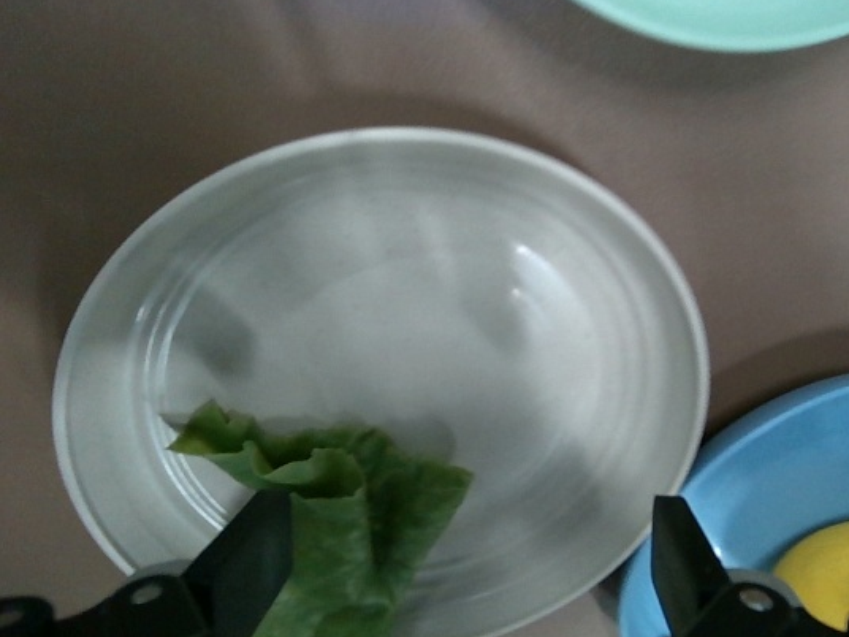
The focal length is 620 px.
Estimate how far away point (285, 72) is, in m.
0.17
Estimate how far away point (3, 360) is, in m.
0.18
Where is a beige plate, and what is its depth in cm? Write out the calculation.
Position in the image: (475, 317)
Edges: (91, 283), (682, 477)
Size in the image = √((682 − 91)² + (477 − 283)²) = 622 px
Actual size ≈ 19.2 cm
Distance = focal length × actual size ÷ size in the image = 620 × 19.2 ÷ 622 = 19.1 cm
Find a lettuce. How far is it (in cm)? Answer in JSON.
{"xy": [341, 537], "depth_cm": 20.4}
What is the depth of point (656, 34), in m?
0.15
